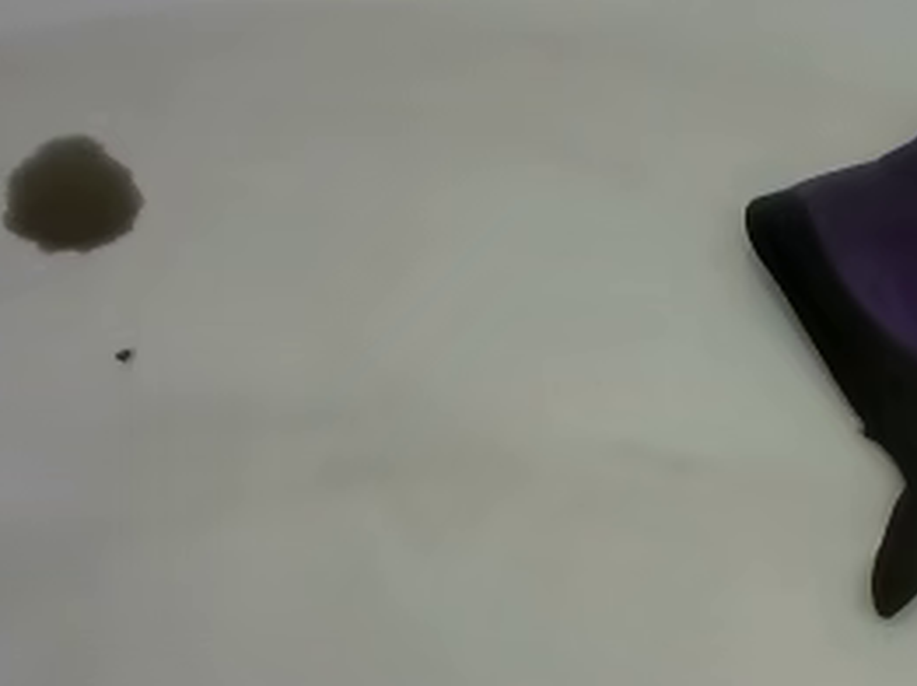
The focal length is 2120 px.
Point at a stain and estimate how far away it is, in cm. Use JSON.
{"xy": [71, 197], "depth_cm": 59.4}
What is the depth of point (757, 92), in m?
0.625
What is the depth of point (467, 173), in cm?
60.5
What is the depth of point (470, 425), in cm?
56.0
